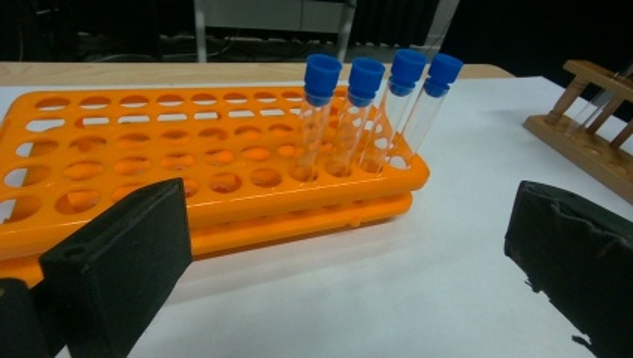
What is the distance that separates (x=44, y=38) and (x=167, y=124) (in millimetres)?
1427

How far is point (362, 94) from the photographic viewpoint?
0.514ft

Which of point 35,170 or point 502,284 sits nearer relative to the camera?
point 35,170

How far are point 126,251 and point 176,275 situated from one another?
0.065 ft

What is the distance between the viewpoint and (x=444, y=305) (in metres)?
0.20

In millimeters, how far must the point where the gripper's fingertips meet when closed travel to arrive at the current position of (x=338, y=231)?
115

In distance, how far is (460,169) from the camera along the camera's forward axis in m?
0.31

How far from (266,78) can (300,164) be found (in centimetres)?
27.9

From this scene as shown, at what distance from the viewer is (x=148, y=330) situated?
15.6 cm

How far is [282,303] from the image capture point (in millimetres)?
179

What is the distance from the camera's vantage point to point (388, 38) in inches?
93.72

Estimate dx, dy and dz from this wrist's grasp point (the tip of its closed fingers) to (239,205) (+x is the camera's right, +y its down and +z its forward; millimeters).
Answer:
(-50, 7, 56)

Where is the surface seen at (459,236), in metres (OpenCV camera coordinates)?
(0.107, 0.043, 0.241)

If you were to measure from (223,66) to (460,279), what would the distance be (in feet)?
1.24

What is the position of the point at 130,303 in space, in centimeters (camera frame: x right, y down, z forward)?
(-3.6, 2.4, 6.2)

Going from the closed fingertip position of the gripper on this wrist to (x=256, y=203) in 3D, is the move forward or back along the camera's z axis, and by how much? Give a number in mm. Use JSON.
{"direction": "forward", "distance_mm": 59}

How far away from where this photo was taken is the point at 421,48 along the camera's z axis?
2.55m

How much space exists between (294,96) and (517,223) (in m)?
0.21

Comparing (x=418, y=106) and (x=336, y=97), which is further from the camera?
(x=336, y=97)

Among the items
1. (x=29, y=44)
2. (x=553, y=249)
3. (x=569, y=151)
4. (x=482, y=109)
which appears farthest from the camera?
(x=29, y=44)

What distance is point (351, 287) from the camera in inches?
7.63

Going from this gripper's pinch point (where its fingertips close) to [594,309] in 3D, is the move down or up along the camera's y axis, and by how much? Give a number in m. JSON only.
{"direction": "down", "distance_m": 0.019}

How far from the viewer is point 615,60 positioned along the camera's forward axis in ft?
2.92

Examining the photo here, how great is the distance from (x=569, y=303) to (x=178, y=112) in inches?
8.67

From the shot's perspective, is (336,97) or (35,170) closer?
(35,170)

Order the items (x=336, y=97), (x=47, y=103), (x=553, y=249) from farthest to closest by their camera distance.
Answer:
(x=336, y=97) → (x=47, y=103) → (x=553, y=249)

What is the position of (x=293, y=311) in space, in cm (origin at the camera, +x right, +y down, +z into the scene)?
(-1.2, 7.2, 17.6)
